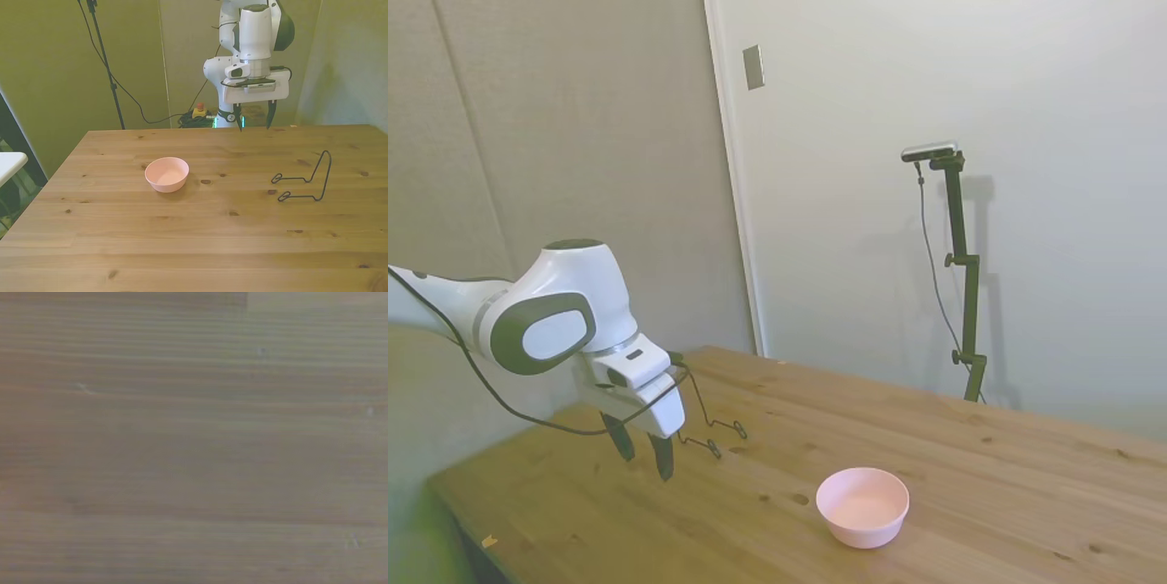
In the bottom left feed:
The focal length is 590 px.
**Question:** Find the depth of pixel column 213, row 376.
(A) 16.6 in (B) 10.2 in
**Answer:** B

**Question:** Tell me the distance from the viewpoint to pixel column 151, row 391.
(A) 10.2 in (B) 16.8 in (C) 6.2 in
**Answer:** A

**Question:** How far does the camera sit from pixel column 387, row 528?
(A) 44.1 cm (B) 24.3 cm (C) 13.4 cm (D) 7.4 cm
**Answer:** B

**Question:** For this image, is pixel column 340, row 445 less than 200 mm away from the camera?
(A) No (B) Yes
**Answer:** A

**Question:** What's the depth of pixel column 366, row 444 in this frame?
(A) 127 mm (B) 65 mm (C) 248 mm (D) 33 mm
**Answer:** C

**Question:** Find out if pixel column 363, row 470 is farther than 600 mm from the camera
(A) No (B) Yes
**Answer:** A

